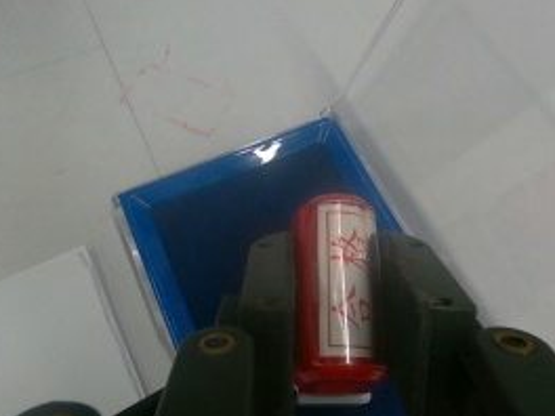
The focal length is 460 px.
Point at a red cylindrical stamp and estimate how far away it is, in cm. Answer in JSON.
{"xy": [335, 221], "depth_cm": 9.5}
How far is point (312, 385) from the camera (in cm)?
8.9
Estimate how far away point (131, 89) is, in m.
0.192
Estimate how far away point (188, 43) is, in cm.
20.3
